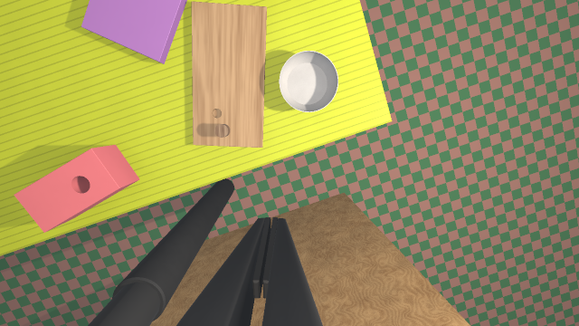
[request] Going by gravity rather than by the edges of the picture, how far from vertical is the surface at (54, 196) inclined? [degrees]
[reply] 90
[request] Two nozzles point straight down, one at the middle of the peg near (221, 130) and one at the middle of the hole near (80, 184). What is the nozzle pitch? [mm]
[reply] 212
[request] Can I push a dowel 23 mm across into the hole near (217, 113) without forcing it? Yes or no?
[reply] No.
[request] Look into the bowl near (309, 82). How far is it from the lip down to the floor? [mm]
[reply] 23
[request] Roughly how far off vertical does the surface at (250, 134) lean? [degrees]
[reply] 90
